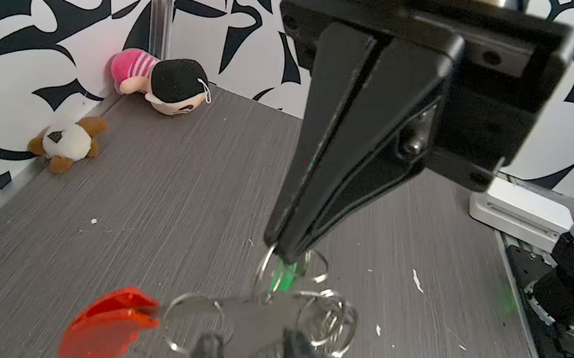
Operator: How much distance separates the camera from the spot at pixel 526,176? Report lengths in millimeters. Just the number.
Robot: 858
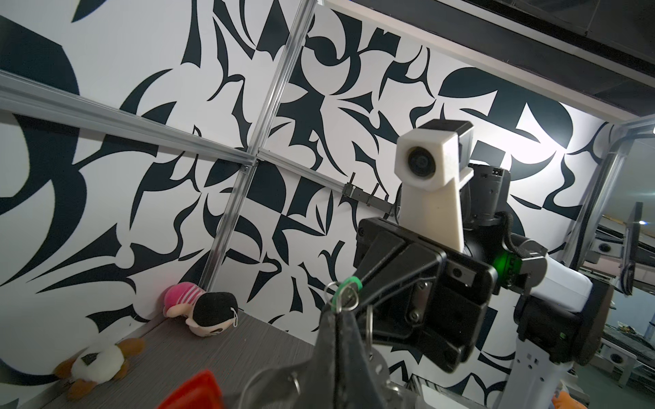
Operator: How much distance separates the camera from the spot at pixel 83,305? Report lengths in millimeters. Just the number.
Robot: 389
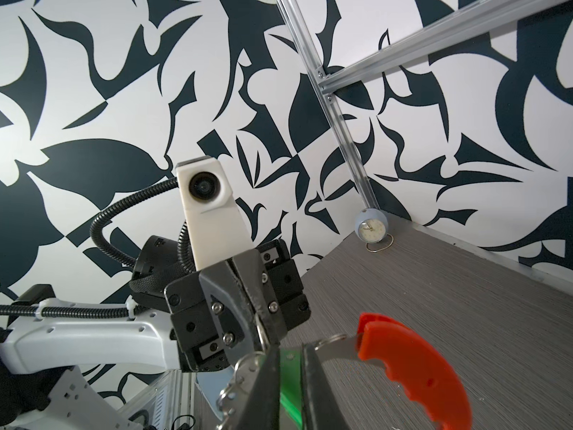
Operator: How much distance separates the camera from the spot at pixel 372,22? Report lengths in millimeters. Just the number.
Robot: 443
